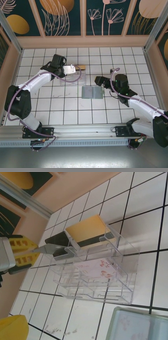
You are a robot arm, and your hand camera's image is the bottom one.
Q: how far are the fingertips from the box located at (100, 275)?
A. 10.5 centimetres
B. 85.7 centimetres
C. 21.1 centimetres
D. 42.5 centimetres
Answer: C.
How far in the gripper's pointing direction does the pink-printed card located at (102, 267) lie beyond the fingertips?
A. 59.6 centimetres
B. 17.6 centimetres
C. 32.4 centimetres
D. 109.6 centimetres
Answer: B.
